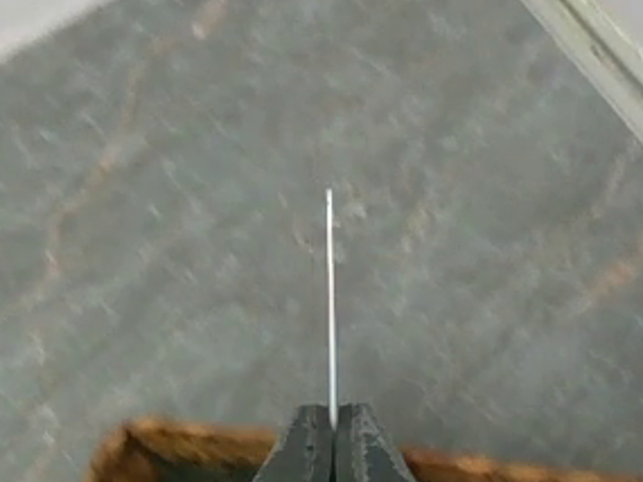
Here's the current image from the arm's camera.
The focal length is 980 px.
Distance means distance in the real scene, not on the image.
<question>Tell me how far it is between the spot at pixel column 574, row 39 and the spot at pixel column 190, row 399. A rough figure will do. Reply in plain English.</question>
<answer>The spot at pixel column 574, row 39 and the spot at pixel column 190, row 399 sit about 25 centimetres from each other.</answer>
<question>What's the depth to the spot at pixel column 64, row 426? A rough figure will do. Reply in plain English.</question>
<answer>From where the picture was taken, the spot at pixel column 64, row 426 is about 45 centimetres away.</answer>
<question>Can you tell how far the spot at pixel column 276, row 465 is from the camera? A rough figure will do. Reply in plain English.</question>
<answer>The spot at pixel column 276, row 465 appears at a camera distance of 11 centimetres.</answer>
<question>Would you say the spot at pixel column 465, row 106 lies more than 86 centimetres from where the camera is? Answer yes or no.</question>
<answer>No</answer>
